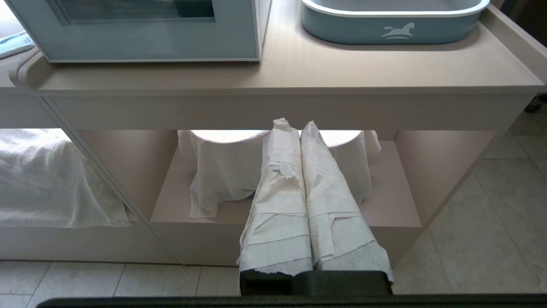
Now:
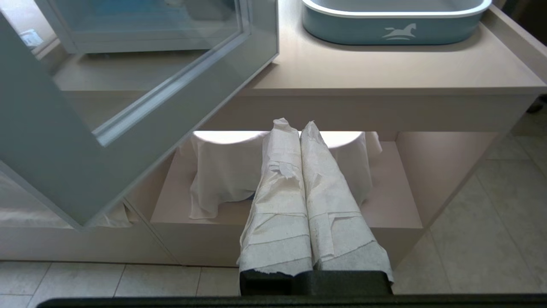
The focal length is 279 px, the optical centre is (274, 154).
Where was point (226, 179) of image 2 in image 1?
[226, 178]
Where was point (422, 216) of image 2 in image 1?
[421, 215]
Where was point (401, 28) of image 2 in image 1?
[400, 27]
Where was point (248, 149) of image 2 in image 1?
[248, 148]
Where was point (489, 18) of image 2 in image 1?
[488, 17]
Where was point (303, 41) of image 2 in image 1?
[303, 40]
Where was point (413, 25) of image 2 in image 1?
[412, 25]
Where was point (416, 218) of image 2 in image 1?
[415, 217]
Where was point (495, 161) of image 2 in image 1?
[494, 160]
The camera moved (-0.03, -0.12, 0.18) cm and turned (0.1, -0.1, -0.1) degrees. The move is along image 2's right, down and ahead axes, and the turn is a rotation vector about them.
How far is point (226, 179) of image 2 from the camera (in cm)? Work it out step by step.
Match in image 1: (226, 178)
Lens distortion: small
Without the rotation = (226, 178) rotated by (-0.1, 0.1, 0.1) degrees = (226, 178)
Disparity in y = 178 − 179 = -1 px, too small to triangulate
Depth ≈ 79.0 cm
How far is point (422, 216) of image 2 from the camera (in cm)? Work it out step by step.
Match in image 1: (421, 215)
Lens distortion: small
Without the rotation = (421, 215) rotated by (-0.1, 0.1, 0.1) degrees = (422, 216)
Disparity in x = 422 − 422 = 0 px, too small to triangulate
Depth ≈ 80.8 cm
